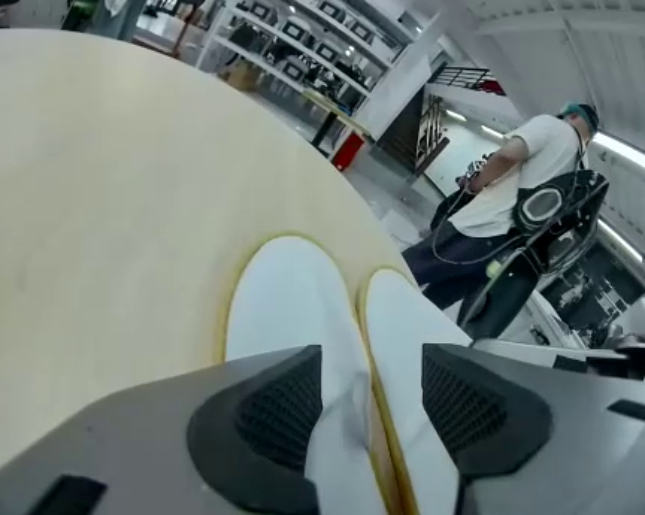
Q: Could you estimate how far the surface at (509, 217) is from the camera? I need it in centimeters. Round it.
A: 67 centimeters
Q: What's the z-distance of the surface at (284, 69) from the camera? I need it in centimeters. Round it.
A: 223 centimeters
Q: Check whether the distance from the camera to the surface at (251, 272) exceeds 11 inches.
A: nope
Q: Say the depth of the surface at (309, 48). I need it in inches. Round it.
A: 81 inches
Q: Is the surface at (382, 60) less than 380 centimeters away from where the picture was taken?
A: yep
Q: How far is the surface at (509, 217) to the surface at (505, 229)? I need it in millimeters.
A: 51 millimeters
